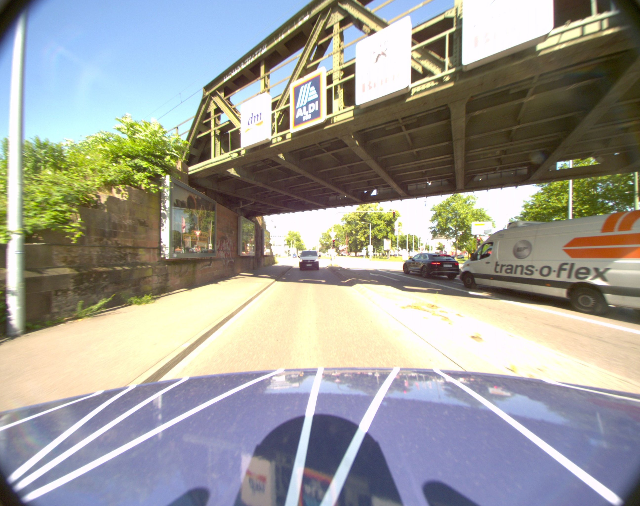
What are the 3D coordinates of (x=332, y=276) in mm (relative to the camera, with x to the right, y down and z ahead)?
(806, 1463, 15909)

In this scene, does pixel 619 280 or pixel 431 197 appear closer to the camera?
pixel 619 280

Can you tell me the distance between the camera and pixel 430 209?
46760 millimetres

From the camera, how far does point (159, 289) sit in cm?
748

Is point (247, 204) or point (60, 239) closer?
point (60, 239)

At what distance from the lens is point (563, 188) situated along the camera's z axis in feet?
73.8

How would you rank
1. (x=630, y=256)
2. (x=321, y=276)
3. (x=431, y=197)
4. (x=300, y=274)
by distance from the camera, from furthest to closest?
(x=300, y=274), (x=321, y=276), (x=431, y=197), (x=630, y=256)

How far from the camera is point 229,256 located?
14.1m

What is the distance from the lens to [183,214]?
844 centimetres

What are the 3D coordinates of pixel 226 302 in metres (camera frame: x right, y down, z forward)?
(-3.04, 1.50, 7.23)

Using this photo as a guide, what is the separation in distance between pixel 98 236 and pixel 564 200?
3337 centimetres

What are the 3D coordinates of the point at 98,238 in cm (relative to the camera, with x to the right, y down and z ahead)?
(-533, -41, 537)

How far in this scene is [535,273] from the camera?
7.20 m

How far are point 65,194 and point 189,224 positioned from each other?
162 inches

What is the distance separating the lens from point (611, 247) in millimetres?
5449

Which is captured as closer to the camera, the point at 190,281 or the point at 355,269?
the point at 190,281

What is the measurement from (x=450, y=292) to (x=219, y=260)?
38.7ft

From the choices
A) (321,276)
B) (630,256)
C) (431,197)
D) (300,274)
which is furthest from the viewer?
(300,274)

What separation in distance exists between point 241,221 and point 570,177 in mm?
17741

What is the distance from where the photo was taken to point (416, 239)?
76.1 m

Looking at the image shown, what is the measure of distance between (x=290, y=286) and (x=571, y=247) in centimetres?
1014

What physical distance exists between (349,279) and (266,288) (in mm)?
4637

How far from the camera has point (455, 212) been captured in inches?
1677
